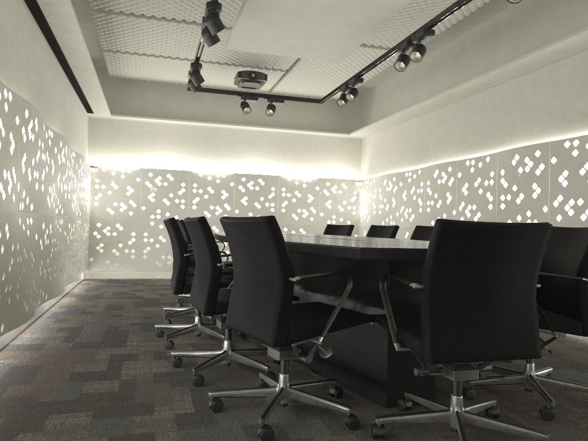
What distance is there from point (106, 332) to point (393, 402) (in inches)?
81.1

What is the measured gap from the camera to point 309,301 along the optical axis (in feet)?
8.50

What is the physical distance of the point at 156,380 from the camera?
232cm

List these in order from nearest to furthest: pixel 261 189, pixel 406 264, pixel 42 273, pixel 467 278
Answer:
pixel 467 278
pixel 406 264
pixel 42 273
pixel 261 189

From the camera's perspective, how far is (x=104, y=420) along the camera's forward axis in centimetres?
185

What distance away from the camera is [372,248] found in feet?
5.63

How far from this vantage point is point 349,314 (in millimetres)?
1965

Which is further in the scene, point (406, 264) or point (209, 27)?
point (209, 27)

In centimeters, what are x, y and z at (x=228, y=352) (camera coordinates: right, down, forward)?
(-32, 65, 250)

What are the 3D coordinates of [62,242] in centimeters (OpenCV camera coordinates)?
(-200, 19, 440)

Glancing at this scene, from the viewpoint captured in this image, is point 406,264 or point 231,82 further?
point 231,82

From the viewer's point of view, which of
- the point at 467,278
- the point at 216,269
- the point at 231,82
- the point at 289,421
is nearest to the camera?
the point at 467,278

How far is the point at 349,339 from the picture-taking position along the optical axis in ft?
7.45

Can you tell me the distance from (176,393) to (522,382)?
4.91 ft

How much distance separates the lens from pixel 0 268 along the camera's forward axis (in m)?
2.54

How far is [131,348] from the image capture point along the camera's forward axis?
9.57 ft

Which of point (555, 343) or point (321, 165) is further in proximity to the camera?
point (321, 165)

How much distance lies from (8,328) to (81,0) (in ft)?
10.1

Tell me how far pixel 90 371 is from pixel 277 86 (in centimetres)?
475

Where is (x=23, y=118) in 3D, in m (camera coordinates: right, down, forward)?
(-1.54, -0.58, 2.89)

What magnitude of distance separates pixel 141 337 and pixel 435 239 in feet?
7.38

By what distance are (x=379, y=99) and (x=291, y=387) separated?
5.51 metres

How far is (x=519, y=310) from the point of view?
1.66 metres
